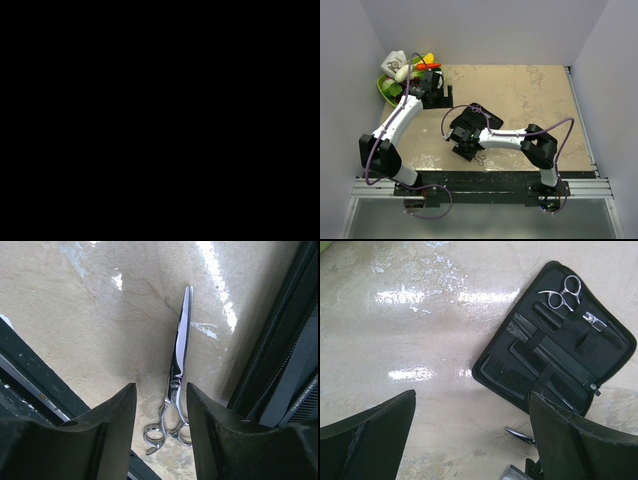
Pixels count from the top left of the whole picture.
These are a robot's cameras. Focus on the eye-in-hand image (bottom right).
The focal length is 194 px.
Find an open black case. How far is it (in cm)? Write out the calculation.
Location: (605, 358)
Endpoints: (517, 406), (596, 299)
Span in the image = √((596 - 517)² + (406 - 299)²) = 133 px
Real span ≈ 21.1 cm
Distance = focal length × real span / span in the image = 194 × 21.1 / 133 = 30.8 cm
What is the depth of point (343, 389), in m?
0.290
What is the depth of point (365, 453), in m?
0.083
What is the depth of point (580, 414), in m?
0.345
